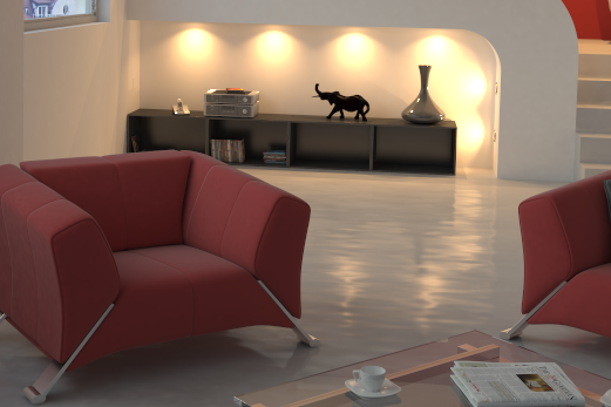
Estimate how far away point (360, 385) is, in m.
3.207
